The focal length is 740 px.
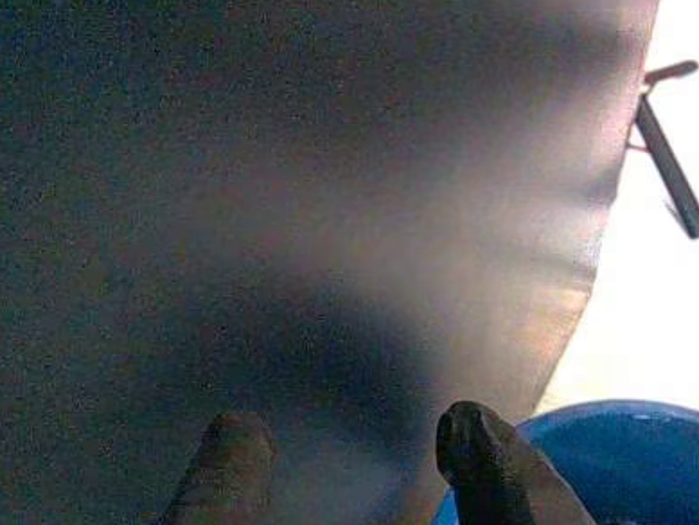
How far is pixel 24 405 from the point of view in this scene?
0.130 m

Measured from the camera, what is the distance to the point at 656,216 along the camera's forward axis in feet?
3.204

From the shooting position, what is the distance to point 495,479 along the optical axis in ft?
0.277

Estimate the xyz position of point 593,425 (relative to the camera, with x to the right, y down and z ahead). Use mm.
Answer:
(174, 116, 521)

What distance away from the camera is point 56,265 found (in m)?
0.128

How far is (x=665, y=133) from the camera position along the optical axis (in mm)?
1071

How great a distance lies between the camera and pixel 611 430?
52.8 cm

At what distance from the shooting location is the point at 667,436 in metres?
0.525

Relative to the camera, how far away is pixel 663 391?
2.693 feet

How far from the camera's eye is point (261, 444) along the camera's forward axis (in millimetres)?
94
